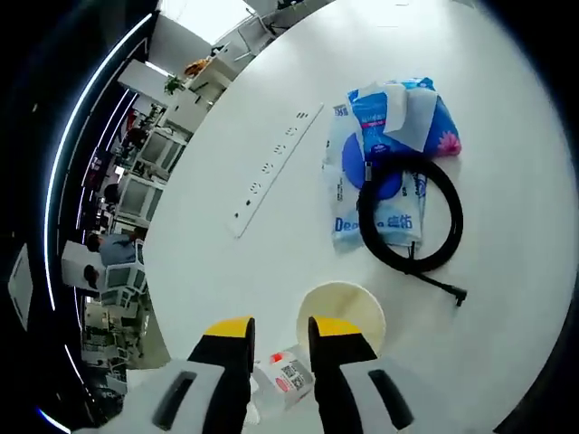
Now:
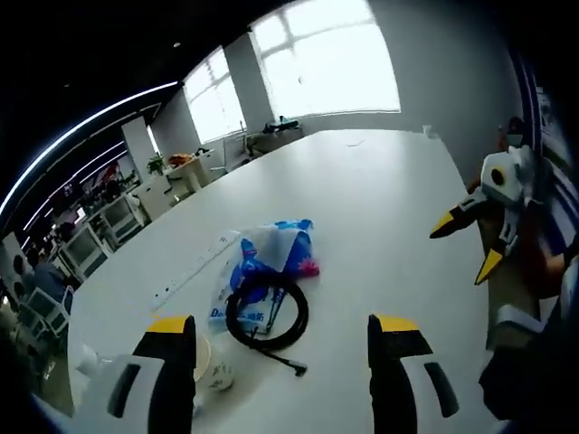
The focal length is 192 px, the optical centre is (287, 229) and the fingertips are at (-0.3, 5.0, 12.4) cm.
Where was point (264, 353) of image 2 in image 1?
[420, 278]
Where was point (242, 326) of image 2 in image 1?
[386, 240]
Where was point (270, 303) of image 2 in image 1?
[415, 199]
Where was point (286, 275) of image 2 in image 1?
[425, 156]
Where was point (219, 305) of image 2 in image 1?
[342, 211]
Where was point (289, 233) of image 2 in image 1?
[422, 95]
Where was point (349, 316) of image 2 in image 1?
[507, 210]
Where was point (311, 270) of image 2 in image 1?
[452, 149]
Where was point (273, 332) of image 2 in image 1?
[427, 244]
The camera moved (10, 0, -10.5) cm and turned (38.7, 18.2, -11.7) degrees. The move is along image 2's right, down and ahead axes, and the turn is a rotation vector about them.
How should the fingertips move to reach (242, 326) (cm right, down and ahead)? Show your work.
In image 1: (386, 240)
Lens distortion: too large to triangulate
Depth ≈ 25.5 cm
Right of the camera ≈ -6.7 cm
Down from the camera ≈ 14.6 cm
From the fingertips = (right, down, depth) - fingertips = (-6.7, 14.6, 25.5) - (-0.3, 5.0, 12.4) = (-6.4, 9.6, 13.1) cm
Would closing now pinch that exact spot? no
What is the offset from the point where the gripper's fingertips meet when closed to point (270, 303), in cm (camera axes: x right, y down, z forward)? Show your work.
In image 1: (415, 199)
Lens distortion: too large to triangulate
Depth ≈ 28.8 cm
Right of the camera ≈ -2.8 cm
Down from the camera ≈ 11.7 cm
From the fingertips = (right, down, depth) - fingertips = (-2.8, 11.7, 28.8) - (-0.3, 5.0, 12.4) = (-2.5, 6.7, 16.4) cm
Would closing now pinch that exact spot? no
